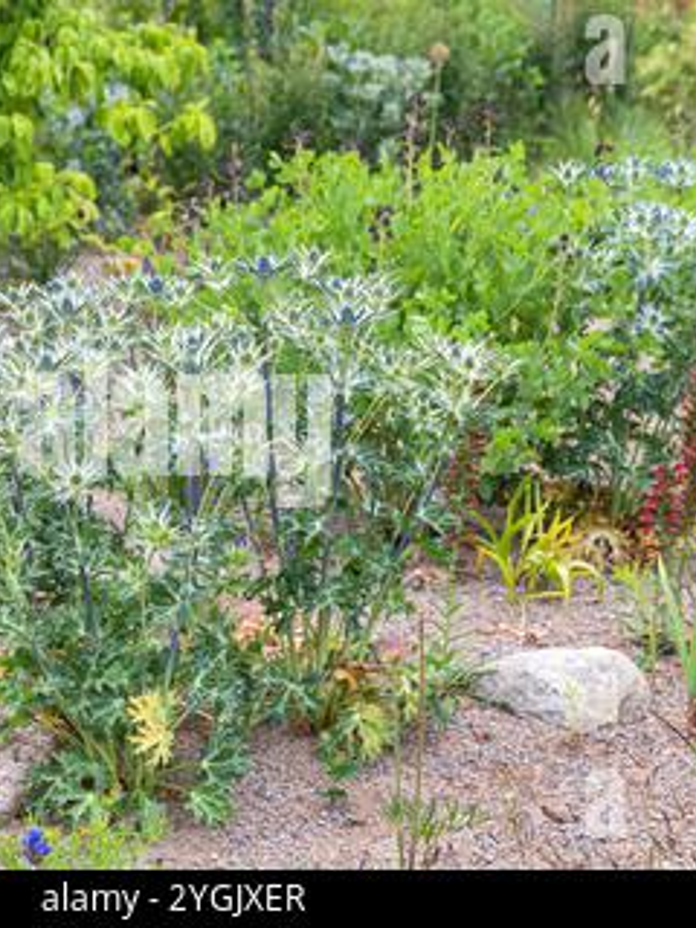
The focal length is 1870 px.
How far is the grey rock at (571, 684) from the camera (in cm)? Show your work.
Endpoints: (472, 688), (649, 688)
Physical span ≈ 40.7 cm
Span in the image = 649 - 472 = 177 px
Depth = focal length × physical span / span in the image = 1870 × 40.7 / 177 = 430.0 cm
